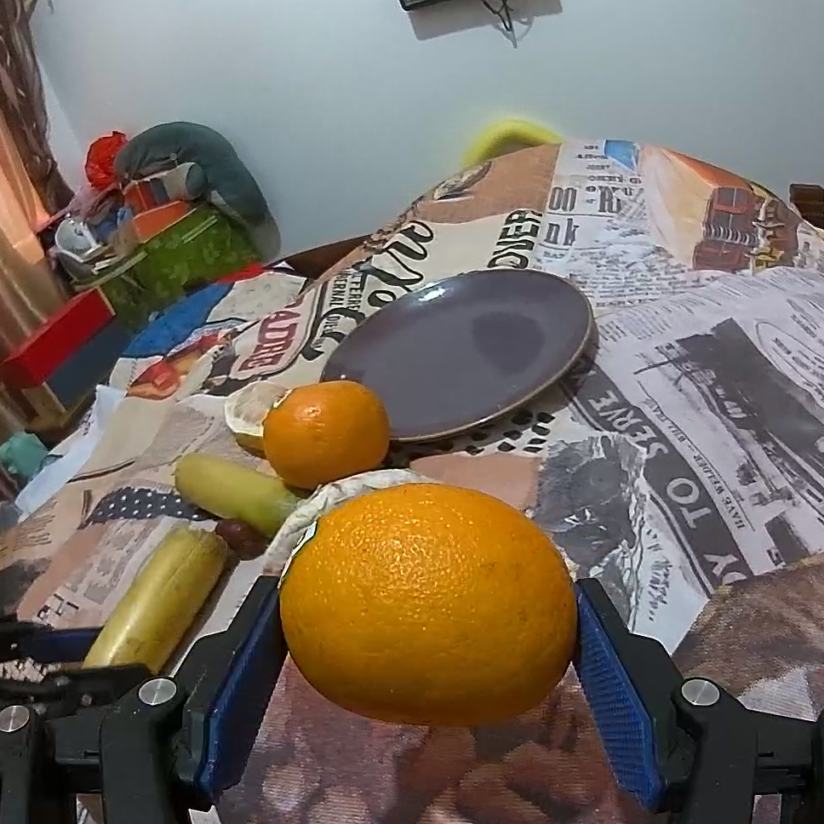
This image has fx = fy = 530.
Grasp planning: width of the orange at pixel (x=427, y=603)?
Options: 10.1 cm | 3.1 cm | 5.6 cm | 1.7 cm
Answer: 5.6 cm
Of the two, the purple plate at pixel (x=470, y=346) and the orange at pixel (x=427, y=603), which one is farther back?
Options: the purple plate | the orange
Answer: the purple plate
